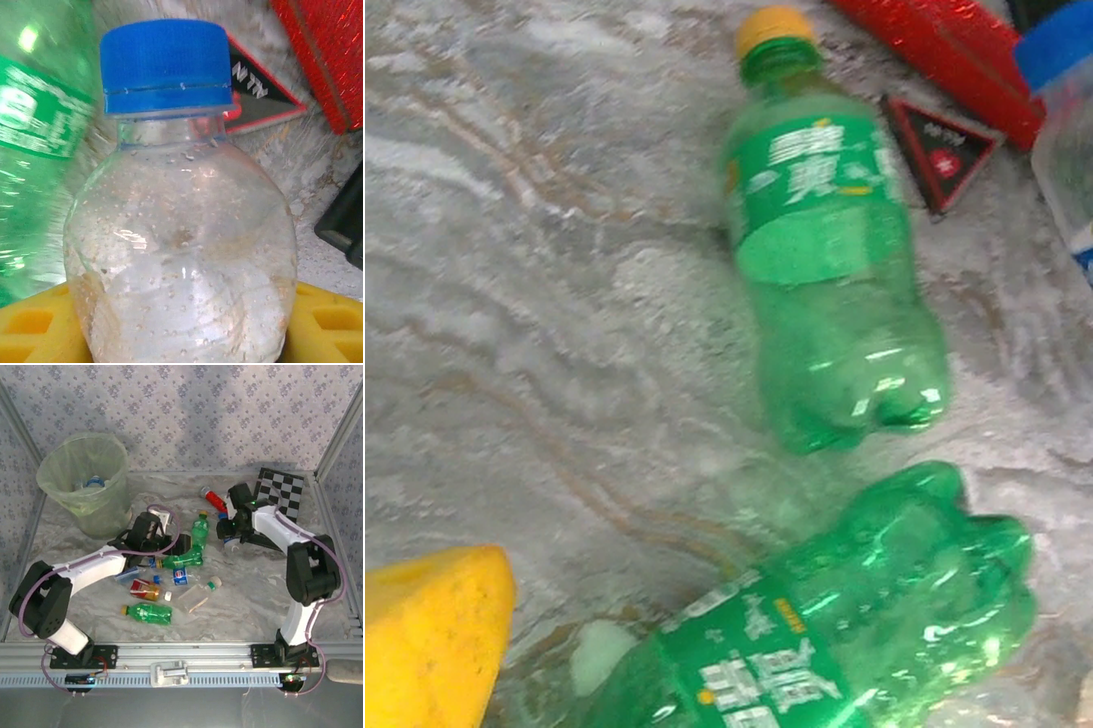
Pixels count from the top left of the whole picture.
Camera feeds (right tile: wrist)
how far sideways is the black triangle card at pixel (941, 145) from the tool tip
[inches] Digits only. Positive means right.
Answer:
2.1
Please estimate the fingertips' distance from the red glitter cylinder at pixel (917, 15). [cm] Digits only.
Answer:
26.5
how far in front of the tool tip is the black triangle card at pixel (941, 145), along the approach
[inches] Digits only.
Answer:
9.3
